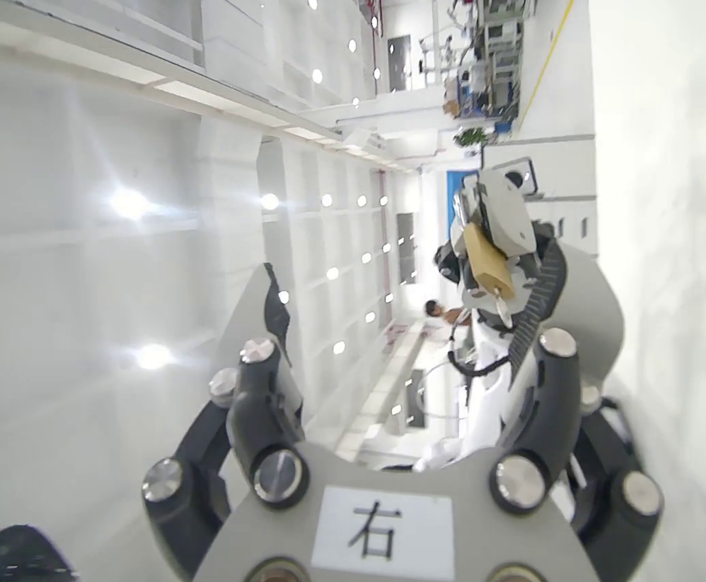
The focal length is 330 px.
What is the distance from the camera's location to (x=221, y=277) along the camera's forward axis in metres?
4.206

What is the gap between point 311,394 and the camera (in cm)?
607.4

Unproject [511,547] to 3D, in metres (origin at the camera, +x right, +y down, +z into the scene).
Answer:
(0.029, 0.047, 0.059)

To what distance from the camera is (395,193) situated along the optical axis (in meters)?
8.073

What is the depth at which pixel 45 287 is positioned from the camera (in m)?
2.782

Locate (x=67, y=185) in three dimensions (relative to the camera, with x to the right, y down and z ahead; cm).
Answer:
(-243.0, -88.8, 283.2)

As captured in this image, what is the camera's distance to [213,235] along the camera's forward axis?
4.065 meters

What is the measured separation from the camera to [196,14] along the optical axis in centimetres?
381.9

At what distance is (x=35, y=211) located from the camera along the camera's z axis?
8.724 ft

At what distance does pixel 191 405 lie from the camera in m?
4.347

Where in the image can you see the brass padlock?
(484, 260)
